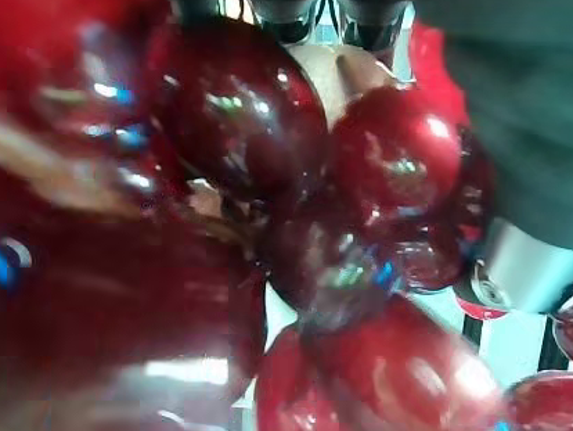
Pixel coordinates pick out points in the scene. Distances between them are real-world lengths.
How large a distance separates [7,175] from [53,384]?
3.3 cm

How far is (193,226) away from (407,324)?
4.6 centimetres

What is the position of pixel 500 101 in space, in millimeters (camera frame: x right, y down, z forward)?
(26, -14, 51)

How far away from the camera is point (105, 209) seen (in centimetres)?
8.0

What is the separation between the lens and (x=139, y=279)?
7.8 centimetres

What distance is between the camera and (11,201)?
0.239 feet

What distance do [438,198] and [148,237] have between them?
0.05 meters

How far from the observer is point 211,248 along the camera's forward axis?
83 millimetres

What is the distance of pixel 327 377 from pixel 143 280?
0.132ft

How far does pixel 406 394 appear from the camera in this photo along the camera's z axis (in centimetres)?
7.8

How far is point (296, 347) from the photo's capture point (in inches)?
3.60

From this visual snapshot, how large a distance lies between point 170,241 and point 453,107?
0.208 feet

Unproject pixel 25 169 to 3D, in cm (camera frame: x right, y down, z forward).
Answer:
(-4.1, -0.7, 7.3)

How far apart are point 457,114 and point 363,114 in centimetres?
2.1

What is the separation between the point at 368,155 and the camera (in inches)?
3.15

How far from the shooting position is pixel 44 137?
0.07 meters

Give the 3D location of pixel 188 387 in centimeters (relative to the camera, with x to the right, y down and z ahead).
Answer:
(-1.6, 2.9, 7.4)

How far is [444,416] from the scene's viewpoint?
0.08 meters
